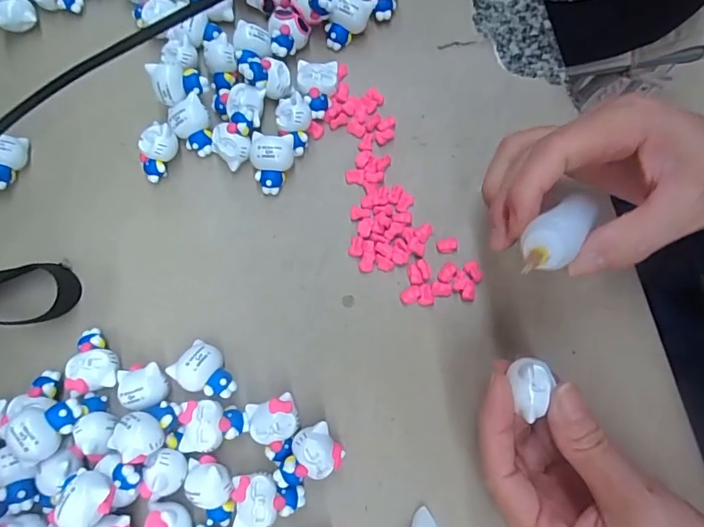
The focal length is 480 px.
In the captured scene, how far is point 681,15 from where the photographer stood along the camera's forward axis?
0.489 meters

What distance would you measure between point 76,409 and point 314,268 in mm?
145

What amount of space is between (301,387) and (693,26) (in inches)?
23.93

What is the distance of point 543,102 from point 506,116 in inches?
0.98

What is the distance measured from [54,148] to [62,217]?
0.155 ft

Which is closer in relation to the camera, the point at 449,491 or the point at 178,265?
the point at 449,491

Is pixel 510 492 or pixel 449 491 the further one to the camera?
pixel 449 491

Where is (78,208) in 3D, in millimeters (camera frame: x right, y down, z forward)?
(-170, -34, 299)

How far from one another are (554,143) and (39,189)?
11.77 inches

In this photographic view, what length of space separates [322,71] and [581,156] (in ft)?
0.531

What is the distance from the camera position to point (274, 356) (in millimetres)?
272

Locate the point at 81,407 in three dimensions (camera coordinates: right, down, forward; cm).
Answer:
(-14.1, 7.5, 24.9)

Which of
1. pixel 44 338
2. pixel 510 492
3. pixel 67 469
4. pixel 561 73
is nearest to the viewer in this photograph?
pixel 510 492

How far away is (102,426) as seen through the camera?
0.246 metres

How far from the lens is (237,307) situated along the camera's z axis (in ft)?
0.917

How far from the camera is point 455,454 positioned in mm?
259

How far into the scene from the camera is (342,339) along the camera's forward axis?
0.900 feet

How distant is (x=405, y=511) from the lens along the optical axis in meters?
0.251

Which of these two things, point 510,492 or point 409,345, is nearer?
point 510,492

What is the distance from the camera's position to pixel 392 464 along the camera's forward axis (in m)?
0.256

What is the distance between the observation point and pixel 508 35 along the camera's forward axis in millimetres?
318

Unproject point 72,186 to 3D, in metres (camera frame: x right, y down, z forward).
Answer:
(-0.176, -0.048, 0.302)

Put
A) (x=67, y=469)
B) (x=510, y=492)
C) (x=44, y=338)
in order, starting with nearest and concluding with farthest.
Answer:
1. (x=510, y=492)
2. (x=67, y=469)
3. (x=44, y=338)
